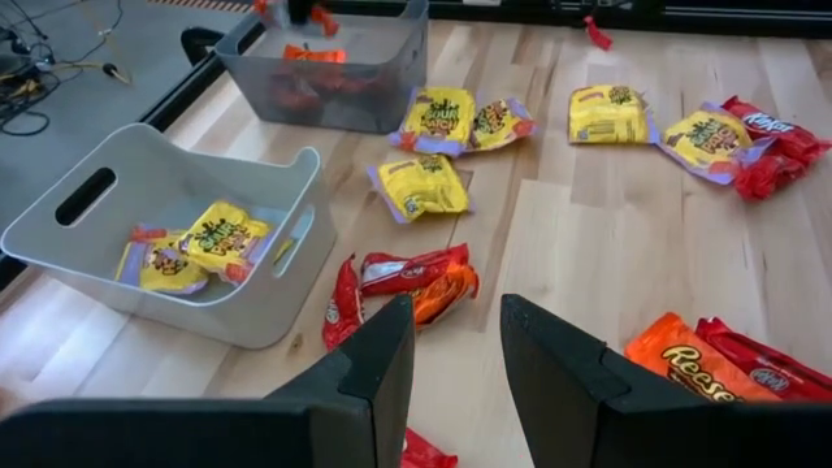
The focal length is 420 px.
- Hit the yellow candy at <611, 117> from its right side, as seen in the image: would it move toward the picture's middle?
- yes
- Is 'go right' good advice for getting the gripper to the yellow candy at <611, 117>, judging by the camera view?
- yes
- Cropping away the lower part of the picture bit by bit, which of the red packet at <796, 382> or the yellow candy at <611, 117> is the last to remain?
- the yellow candy
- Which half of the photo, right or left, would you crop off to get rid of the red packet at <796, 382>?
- right
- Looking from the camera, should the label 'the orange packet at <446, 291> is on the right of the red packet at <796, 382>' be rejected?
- yes
